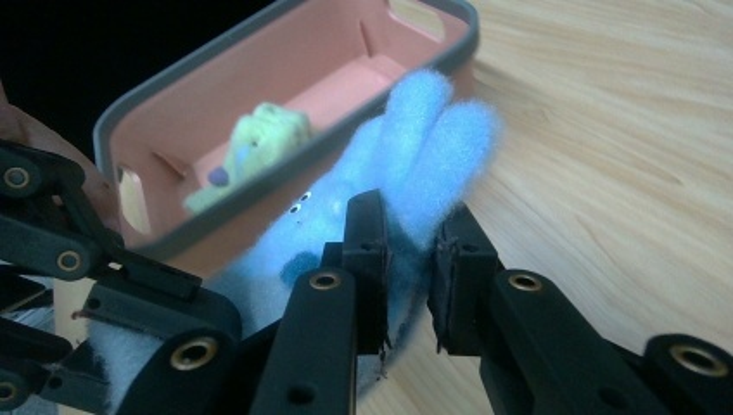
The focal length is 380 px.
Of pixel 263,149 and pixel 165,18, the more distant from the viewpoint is pixel 165,18.
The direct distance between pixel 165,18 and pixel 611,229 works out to 55 centimeters.
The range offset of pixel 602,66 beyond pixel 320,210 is 19 centimeters.
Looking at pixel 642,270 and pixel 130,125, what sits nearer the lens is pixel 642,270.
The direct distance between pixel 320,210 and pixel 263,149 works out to 20 centimeters.
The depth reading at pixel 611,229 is 22 centimeters.
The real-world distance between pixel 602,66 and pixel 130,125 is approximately 39 centimeters.
